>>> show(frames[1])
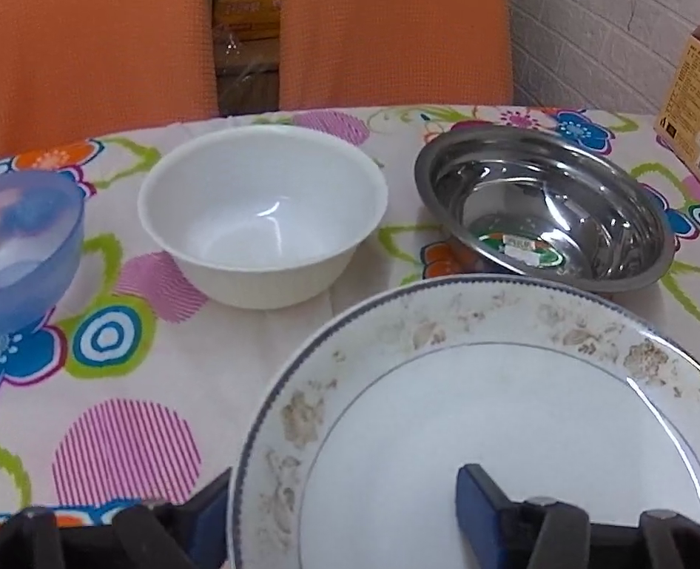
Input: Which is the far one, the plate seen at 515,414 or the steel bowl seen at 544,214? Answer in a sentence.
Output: The steel bowl is farther.
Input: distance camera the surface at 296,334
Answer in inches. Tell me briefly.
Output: Approximately 10.1 inches.
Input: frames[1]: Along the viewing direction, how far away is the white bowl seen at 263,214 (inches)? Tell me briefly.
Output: Depth: 12.0 inches.
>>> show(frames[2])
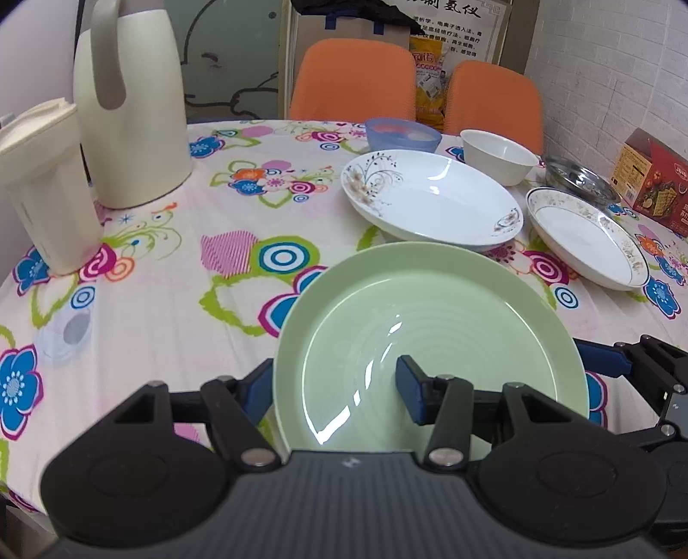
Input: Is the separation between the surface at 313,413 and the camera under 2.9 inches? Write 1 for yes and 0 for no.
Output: 0
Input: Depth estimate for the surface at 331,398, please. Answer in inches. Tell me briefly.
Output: 5.8 inches or so.
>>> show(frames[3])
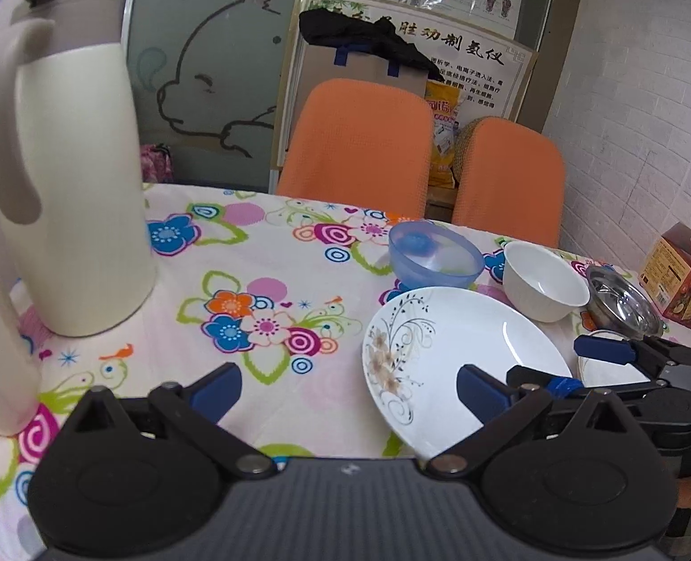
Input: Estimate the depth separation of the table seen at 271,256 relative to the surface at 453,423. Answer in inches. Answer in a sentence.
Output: It's 4.8 inches farther away.
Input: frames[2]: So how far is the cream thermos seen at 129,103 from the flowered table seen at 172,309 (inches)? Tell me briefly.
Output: Roughly 8.1 inches.
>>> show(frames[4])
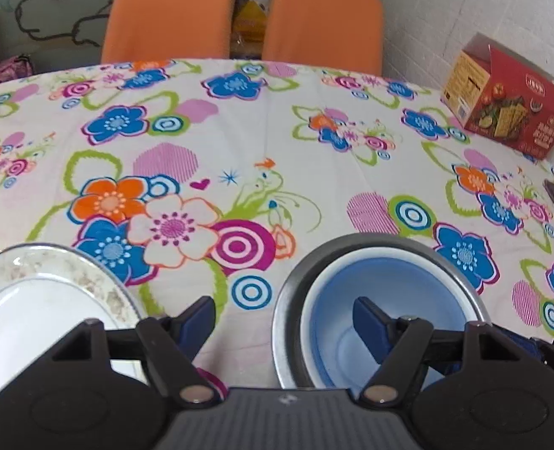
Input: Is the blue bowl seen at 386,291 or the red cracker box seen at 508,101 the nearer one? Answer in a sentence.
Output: The blue bowl is in front.
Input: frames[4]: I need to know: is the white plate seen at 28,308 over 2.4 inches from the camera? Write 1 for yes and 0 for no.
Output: 1
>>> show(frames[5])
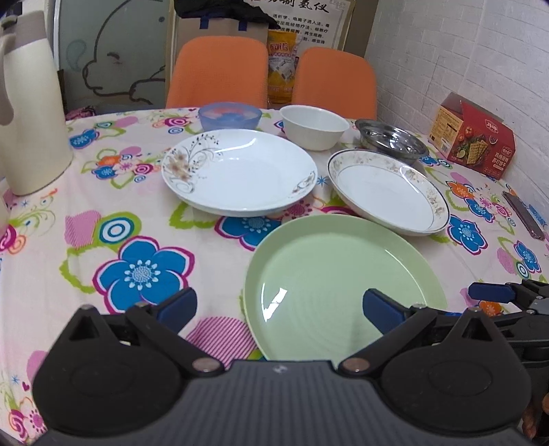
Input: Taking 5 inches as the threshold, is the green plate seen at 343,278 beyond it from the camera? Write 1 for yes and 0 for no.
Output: 1
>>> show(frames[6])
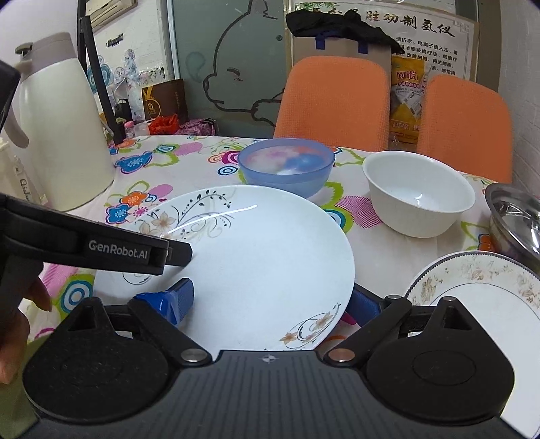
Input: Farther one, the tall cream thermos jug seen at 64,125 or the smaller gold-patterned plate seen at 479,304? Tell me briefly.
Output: Looks like the tall cream thermos jug.
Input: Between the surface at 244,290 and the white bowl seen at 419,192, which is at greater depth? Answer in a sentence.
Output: The white bowl seen at 419,192 is further away.
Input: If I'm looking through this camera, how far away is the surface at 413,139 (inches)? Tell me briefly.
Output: Around 37.9 inches.
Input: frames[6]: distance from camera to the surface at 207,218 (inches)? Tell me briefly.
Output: 7.7 inches.
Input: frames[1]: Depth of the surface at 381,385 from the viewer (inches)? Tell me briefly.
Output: Depth: 6.7 inches.
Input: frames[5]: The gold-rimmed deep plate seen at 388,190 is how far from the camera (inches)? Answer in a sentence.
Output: The depth is 14.0 inches.
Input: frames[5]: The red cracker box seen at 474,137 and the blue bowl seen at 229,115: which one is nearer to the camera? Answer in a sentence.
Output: The blue bowl is closest.
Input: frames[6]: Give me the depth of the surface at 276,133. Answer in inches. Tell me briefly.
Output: 32.8 inches, roughly.
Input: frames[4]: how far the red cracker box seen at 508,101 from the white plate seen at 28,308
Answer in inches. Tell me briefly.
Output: Roughly 25.9 inches.
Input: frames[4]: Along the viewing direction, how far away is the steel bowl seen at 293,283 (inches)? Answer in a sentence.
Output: Its depth is about 6.8 inches.
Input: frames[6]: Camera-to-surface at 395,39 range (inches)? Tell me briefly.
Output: 33.4 inches, roughly.
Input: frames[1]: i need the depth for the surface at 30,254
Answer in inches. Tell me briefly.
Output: Looks like 11.1 inches.
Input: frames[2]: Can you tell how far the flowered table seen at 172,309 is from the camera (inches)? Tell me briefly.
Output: Estimated at 7.8 inches.
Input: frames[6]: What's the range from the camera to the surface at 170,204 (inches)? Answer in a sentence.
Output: Its depth is about 7.6 inches.
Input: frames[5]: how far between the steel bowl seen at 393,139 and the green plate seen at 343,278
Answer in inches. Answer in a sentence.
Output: It's about 13.9 inches.
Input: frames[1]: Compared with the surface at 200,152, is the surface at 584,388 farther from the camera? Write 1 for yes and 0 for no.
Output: 0
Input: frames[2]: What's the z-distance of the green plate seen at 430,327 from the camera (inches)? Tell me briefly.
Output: 6.9 inches or so.
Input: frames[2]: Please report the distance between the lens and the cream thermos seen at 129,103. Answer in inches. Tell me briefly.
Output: About 8.2 inches from the camera.
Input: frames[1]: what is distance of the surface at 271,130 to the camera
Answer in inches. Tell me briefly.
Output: Estimated at 11.5 inches.
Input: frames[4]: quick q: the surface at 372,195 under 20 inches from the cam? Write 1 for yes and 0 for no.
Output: 1
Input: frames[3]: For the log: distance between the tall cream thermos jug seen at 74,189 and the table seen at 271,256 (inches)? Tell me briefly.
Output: Roughly 8.3 inches in a straight line.
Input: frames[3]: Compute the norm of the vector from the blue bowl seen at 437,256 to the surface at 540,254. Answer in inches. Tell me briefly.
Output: ~5.5 inches
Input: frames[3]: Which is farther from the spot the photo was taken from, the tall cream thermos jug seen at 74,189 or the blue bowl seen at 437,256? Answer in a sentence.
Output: The blue bowl is further away.
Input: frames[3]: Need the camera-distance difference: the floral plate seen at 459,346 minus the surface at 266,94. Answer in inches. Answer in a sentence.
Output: I'd say -36.1 inches.
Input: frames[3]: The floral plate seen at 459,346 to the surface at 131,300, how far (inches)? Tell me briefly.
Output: Straight line: 11.2 inches.
